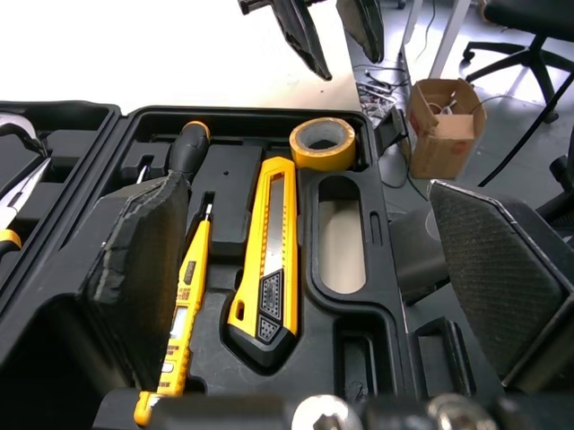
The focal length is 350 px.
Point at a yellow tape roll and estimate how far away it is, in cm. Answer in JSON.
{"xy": [321, 142], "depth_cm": 25.8}
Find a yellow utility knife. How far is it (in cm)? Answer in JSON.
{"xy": [264, 313], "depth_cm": 18.0}
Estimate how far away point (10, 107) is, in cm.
27.3
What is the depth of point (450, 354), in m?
0.149
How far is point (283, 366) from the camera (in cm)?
16.7
